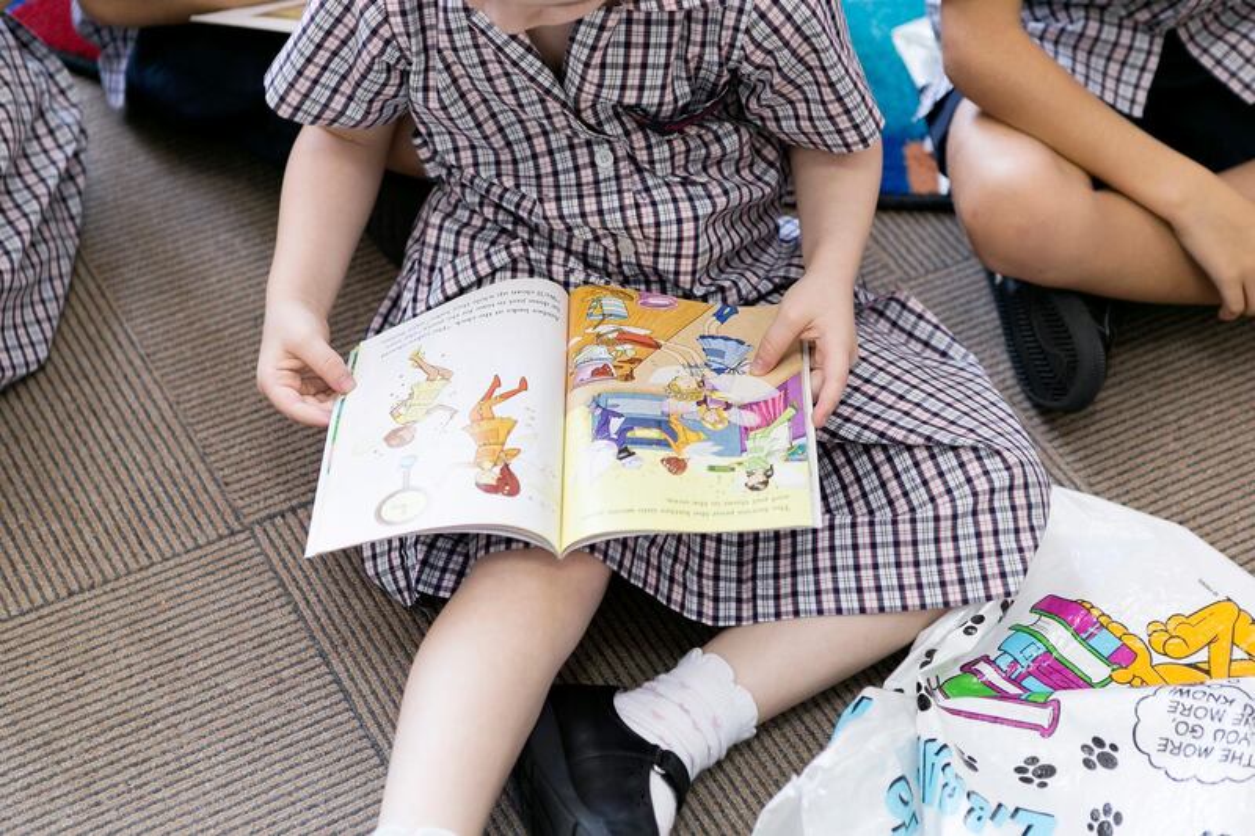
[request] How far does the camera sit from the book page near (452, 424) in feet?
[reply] 5.0 ft.
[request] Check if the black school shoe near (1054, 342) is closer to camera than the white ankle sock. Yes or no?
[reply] No.
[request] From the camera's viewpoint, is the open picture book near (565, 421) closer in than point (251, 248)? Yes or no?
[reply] Yes.
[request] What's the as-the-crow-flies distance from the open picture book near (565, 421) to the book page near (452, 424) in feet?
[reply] 0.3 ft.
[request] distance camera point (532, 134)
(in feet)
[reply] 5.4 ft.
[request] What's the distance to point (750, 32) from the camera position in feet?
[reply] 5.2 ft.
